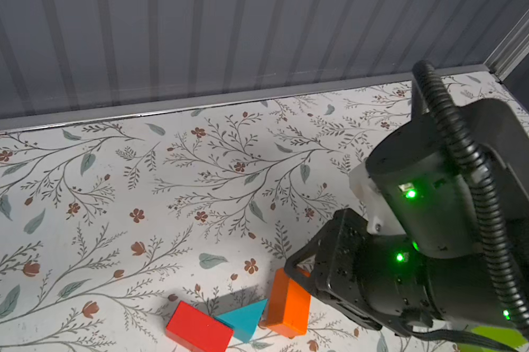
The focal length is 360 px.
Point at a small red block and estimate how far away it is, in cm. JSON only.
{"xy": [196, 330], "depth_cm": 33.0}
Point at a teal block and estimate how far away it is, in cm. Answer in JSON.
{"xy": [241, 319], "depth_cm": 34.0}
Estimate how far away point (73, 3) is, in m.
0.39
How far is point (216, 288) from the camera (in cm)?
38.3
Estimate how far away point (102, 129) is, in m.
0.47
